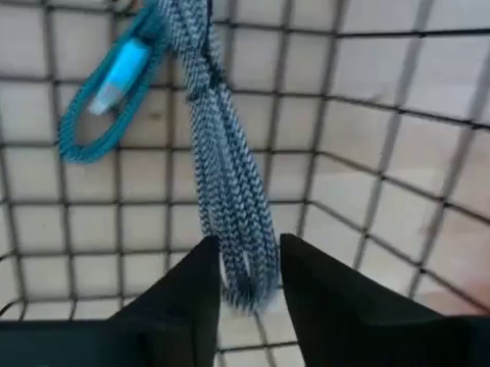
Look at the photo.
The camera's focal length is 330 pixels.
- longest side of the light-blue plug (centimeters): 3
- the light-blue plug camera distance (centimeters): 13
